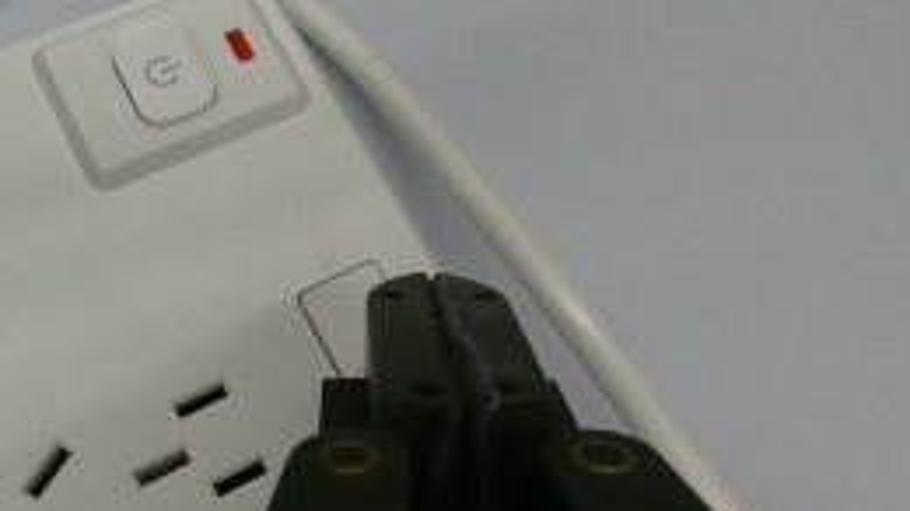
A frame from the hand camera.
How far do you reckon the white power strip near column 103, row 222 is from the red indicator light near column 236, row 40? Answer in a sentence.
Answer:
The distance of the white power strip near column 103, row 222 from the red indicator light near column 236, row 40 is about 3.9 cm.
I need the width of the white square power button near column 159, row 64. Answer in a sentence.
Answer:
The width across the white square power button near column 159, row 64 works out to 1.3 cm.
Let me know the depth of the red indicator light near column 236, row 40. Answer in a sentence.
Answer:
The range from the camera to the red indicator light near column 236, row 40 is 12.8 cm.
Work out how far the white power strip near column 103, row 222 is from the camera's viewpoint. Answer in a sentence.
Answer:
The image puts the white power strip near column 103, row 222 at a depth of 11.8 cm.
